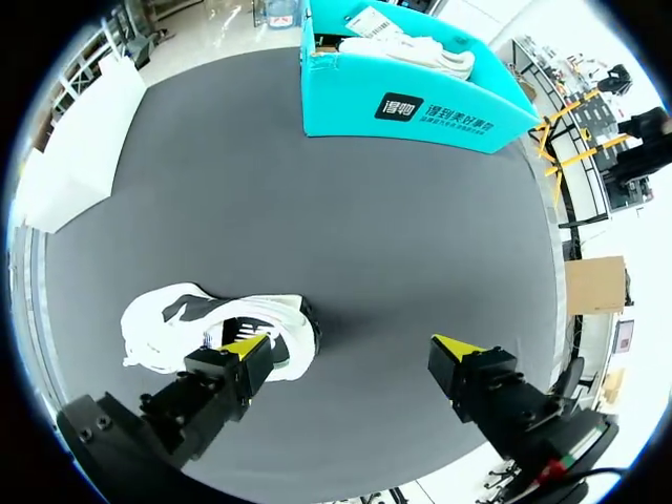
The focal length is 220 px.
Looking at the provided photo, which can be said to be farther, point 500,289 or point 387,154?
point 500,289

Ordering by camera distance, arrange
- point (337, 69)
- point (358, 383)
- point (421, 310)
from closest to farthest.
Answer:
1. point (337, 69)
2. point (358, 383)
3. point (421, 310)

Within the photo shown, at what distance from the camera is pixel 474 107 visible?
232 mm

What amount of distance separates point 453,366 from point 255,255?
0.256m

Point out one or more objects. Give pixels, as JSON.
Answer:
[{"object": "sneaker", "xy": [201, 316]}]

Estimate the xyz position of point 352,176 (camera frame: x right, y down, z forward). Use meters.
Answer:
(0.001, -0.118, 0.304)

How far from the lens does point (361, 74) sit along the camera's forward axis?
7.06 inches

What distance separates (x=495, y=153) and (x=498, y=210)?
14.9 cm

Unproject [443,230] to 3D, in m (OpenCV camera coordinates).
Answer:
(0.146, -0.045, 0.328)

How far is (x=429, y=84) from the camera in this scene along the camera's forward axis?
7.72 inches

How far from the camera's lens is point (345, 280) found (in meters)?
0.288

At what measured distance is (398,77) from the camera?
0.610ft

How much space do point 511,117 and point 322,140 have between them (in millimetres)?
321

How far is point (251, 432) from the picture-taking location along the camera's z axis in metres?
0.234

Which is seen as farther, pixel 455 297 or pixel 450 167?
pixel 450 167

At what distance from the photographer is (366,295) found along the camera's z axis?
0.293 m

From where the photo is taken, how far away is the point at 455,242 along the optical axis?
33.2 cm

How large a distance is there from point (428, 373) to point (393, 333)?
0.329 ft
